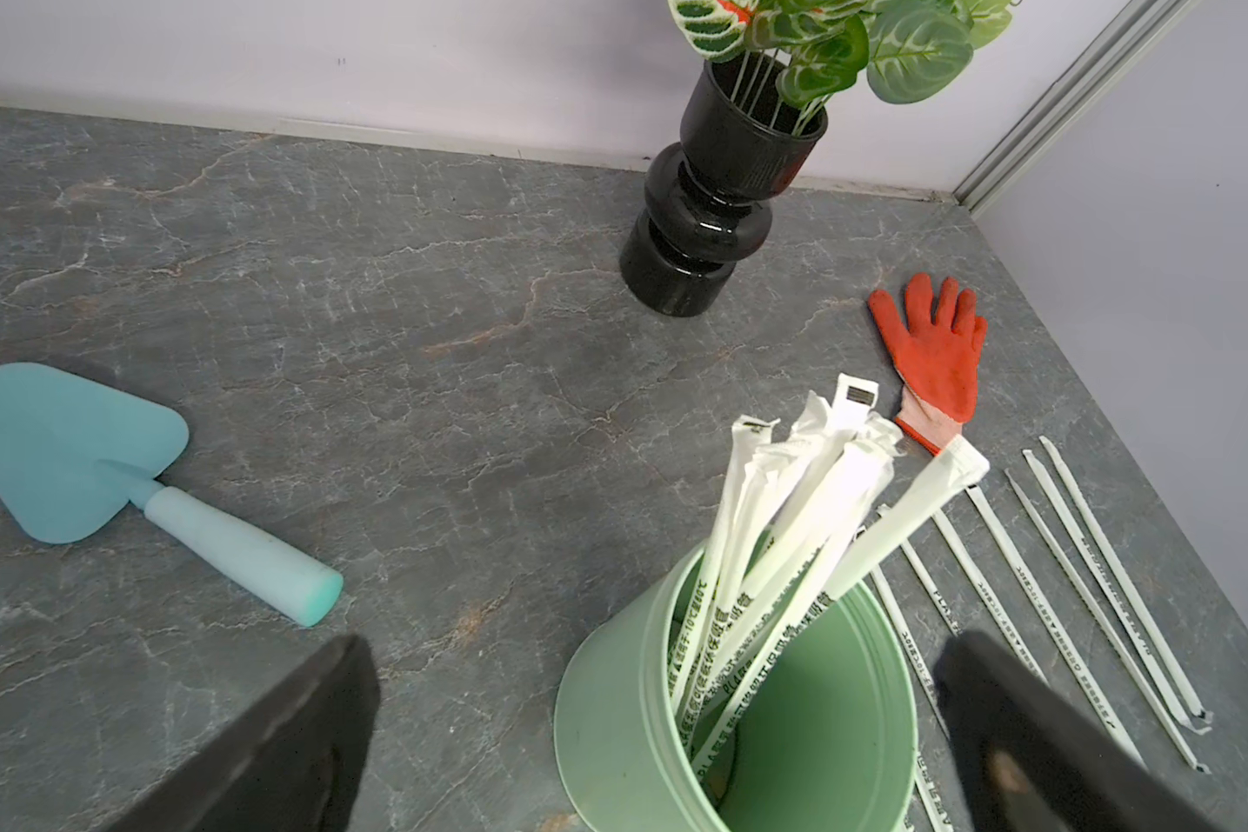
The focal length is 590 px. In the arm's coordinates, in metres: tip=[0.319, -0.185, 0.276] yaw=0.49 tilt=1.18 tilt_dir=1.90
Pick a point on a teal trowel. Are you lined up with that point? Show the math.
Teal trowel: pixel (73, 446)
Spot straight below the gripper: (456, 786)
Gap right in the image: about -0.216 m
Gap up in the image: about 0.129 m
Image right, in the arm's axes = (cos(yaw), sin(yaw)) = (cos(0.49), sin(0.49)) = (0.882, 0.471)
Image up, in the arm's axes = (-sin(yaw), cos(yaw)) = (-0.471, 0.882)
Move = gap right * image right + gap up * image up = -0.216 * (0.882, 0.471) + 0.129 * (-0.471, 0.882) = (-0.251, 0.012) m
New position = tip + move = (0.319, -0.185) + (-0.251, 0.012) = (0.068, -0.173) m
Distance to move = sqrt((-0.251)^2 + 0.012^2) = 0.251 m
Lined up (within 0.02 m)? 0.251 >= 0.02, so no
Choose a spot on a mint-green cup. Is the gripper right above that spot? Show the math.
Mint-green cup: pixel (815, 802)
Spot straight below the gripper: (456, 786)
Gap right in the image: about 0.131 m
Gap up in the image: about -0.009 m
Image right, in the arm's axes = (cos(yaw), sin(yaw)) = (cos(0.49), sin(0.49)) = (0.882, 0.471)
Image up, in the arm's axes = (-sin(yaw), cos(yaw)) = (-0.471, 0.882)
Move = gap right * image right + gap up * image up = 0.131 * (0.882, 0.471) + (-0.009) * (-0.471, 0.882) = (0.120, 0.054) m
New position = tip + move = (0.319, -0.185) + (0.120, 0.054) = (0.439, -0.131) m
Distance to move = sqrt(0.120^2 + 0.054^2) = 0.132 m
Lined up (within 0.02 m)? 0.132 >= 0.02, so no
